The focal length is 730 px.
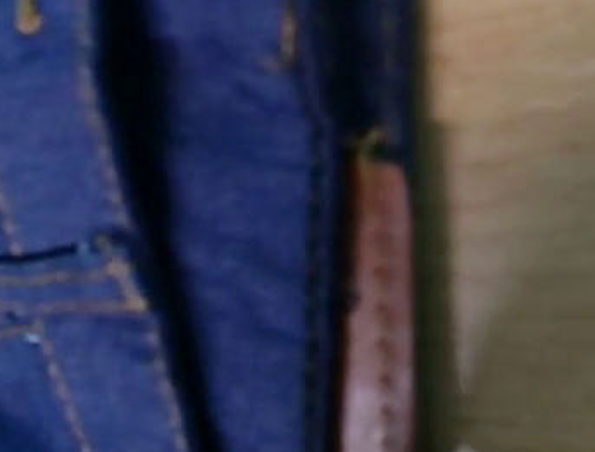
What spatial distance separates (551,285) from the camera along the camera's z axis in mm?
89

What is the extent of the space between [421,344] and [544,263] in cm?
2.3

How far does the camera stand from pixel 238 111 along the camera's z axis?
10.1 centimetres

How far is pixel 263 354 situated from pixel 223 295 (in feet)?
0.036

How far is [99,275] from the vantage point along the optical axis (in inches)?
4.72

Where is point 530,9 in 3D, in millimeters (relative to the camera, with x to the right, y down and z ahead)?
(29, -27, 84)

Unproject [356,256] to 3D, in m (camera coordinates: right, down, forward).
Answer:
(0.008, 0.004, 0.100)

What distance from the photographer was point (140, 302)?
0.378 feet

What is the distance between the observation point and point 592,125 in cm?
8.2

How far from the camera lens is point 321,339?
0.102m

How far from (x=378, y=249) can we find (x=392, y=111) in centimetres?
1.9

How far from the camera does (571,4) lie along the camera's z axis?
0.081 m

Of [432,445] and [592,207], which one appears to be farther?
[432,445]

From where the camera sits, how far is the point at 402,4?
0.302 ft

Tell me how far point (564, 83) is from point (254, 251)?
50mm

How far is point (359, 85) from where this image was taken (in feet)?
0.312

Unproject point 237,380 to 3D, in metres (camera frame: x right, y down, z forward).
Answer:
(-0.010, 0.024, 0.114)

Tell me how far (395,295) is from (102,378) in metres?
0.062

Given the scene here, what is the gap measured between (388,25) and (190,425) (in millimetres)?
72

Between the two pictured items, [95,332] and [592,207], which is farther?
[95,332]

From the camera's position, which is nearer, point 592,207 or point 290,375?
point 592,207
